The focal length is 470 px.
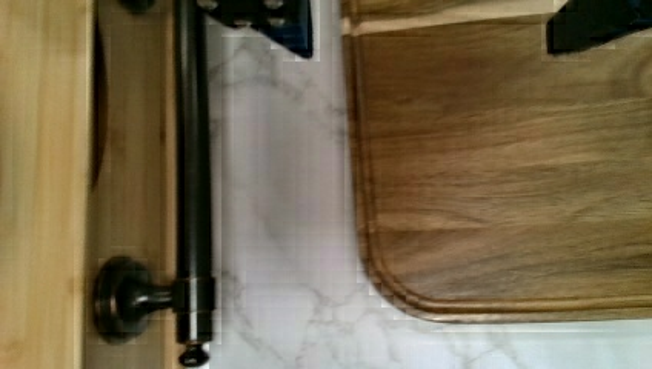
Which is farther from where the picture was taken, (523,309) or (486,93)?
(486,93)

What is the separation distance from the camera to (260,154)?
381mm

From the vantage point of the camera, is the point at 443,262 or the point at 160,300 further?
the point at 443,262

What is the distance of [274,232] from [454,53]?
0.194m

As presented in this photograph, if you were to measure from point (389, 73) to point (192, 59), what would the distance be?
14.6cm

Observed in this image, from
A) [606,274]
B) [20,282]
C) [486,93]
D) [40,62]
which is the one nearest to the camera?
[20,282]

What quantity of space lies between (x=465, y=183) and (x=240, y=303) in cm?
18.8

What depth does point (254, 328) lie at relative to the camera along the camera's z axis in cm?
35.3

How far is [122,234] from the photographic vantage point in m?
0.293

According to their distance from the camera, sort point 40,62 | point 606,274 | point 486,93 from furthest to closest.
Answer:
point 486,93, point 606,274, point 40,62

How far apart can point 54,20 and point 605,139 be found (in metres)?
0.362

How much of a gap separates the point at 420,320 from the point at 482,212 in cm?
8.8

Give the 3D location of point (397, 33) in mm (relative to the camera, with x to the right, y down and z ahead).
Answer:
(50, -114, 371)

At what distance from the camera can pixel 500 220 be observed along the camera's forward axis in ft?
1.086

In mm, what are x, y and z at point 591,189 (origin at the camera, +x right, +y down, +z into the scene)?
(177, 7, 327)

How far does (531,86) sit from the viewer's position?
34.6cm

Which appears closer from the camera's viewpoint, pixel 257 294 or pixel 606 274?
pixel 606 274

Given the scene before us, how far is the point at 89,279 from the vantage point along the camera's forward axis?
25.8 cm

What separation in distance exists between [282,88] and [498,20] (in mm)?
176

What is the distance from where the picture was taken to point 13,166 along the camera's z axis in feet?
0.847

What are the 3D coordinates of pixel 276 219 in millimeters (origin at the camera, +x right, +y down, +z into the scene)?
(-44, 31, 368)

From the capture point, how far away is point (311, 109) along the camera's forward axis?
0.382m

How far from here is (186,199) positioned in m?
0.286
